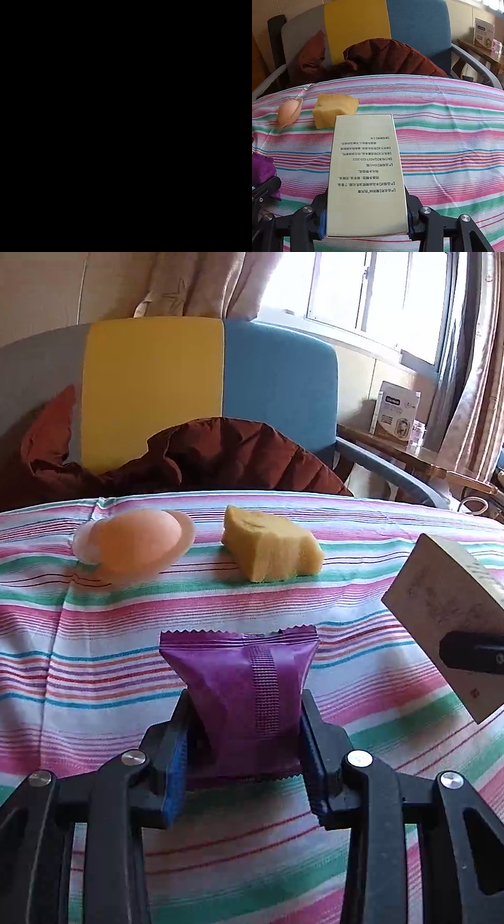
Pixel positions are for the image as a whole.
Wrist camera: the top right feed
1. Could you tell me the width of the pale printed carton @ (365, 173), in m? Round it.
roughly 0.05 meters
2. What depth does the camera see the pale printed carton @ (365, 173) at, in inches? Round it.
roughly 4 inches
